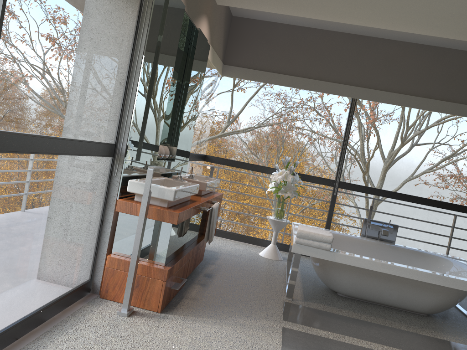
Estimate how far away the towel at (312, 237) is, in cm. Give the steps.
Opposite edges: (296, 232), (332, 241)
True size ≈ 33.7 cm
Size in pixels = sqrt((332 - 296)^2 + (241 - 232)^2) = 37 px
Focal length ≈ 400 px
Depth = focal length * true size / size in pixels = 400 * 33.7 / 37 = 364.3 cm
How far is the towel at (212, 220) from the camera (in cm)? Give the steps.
Opposite edges: (216, 202), (208, 244)
True size ≈ 39.0 cm
Size in pixels = sqrt((216 - 208)^2 + (244 - 202)^2) = 43 px
Depth = focal length * true size / size in pixels = 400 * 39.0 / 43 = 362.8 cm
